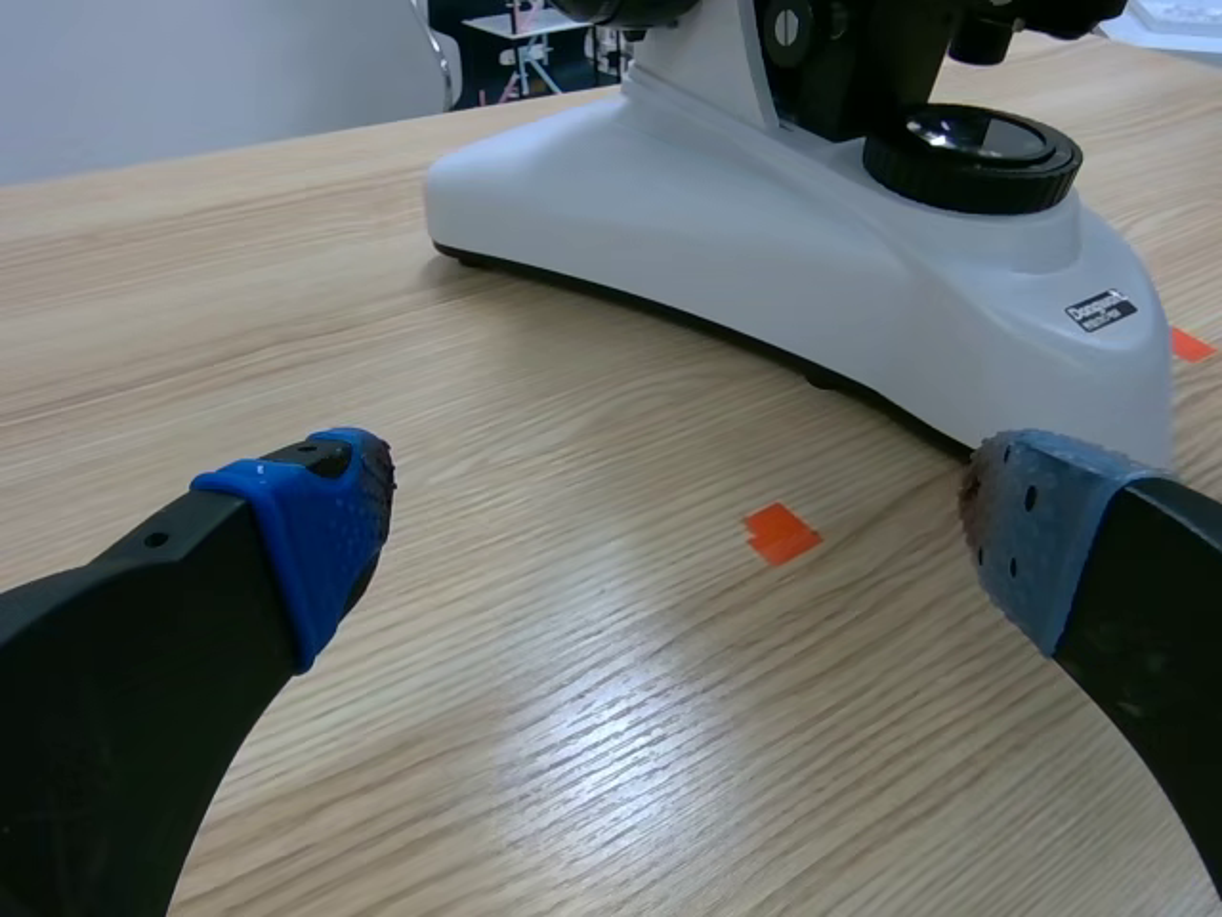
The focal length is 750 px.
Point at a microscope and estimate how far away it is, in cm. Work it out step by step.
Pixel: (774, 190)
Edge pixels: (430, 233), (1116, 233)
Span in pixels = 1116 − 430 = 686 px
True span ≈ 25.5 cm
Distance = focal length × true span ÷ span in pixels = 750 × 25.5 ÷ 686 = 27.9 cm
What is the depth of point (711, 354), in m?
0.29
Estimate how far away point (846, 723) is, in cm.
18.2
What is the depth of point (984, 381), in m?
0.22
